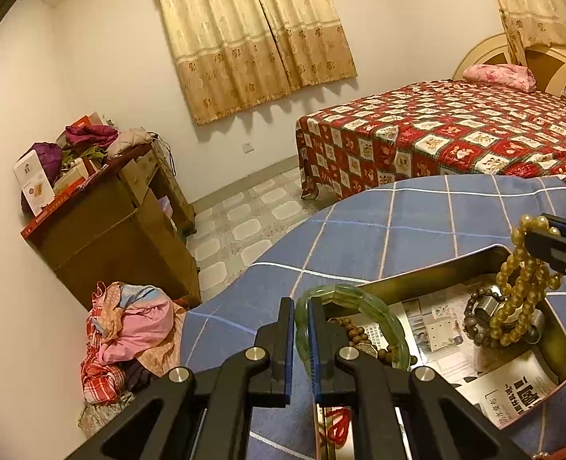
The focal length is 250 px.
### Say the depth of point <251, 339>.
Around 23.0 cm.

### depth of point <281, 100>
Depth: 196.2 cm.

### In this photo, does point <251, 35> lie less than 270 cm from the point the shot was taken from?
Yes.

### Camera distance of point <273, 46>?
Somewhere near 162.7 cm.

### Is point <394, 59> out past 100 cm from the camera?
Yes.

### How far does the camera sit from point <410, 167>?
Roughly 61.3 cm from the viewpoint.

